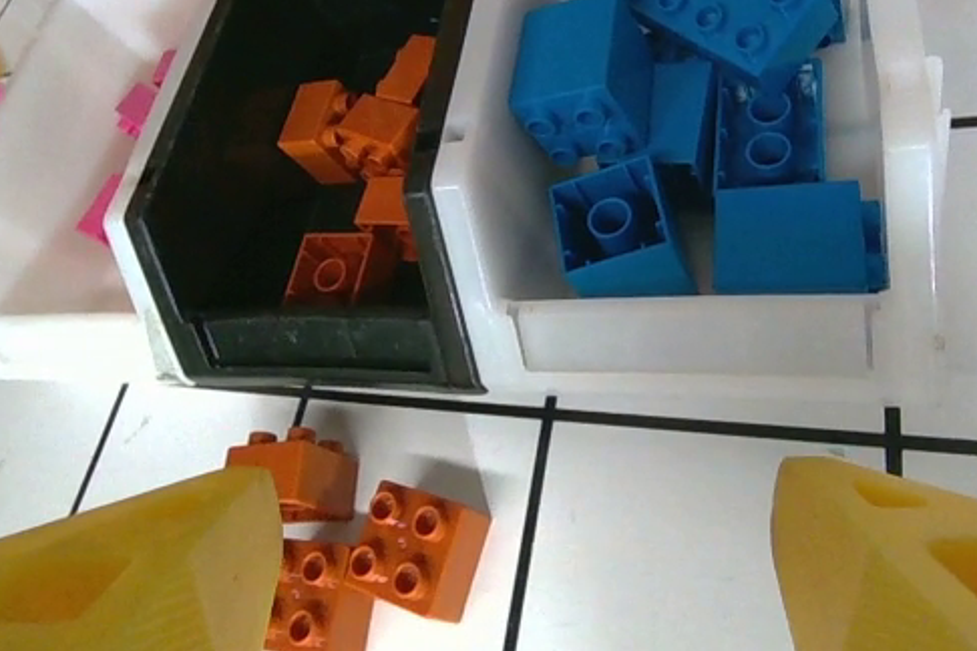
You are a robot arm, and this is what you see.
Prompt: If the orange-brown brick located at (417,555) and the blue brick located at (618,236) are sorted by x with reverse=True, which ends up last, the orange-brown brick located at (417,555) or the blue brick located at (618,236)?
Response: the orange-brown brick

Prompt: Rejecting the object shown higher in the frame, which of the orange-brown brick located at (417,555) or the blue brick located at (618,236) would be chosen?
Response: the orange-brown brick

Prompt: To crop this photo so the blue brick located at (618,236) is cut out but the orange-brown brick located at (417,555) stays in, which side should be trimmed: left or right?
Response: right

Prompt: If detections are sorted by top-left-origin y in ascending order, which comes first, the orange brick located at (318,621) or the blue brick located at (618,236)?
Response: the blue brick

